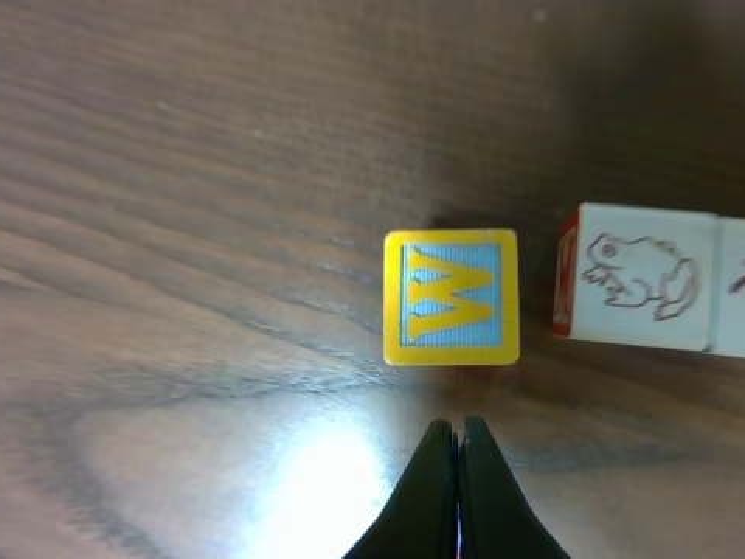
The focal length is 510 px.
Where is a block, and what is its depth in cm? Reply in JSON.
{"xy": [450, 266], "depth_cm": 11.3}
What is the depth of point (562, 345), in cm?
13.9
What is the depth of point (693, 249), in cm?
10.8
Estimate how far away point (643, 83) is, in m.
0.143
